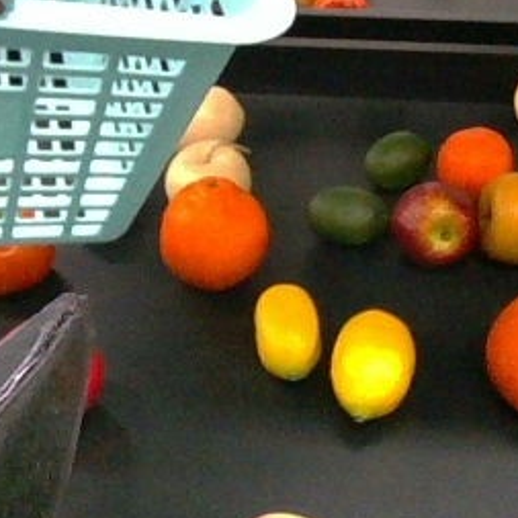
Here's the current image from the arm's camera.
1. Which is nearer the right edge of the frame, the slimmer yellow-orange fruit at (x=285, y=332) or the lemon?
The lemon.
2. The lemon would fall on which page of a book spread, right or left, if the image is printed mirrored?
Left.
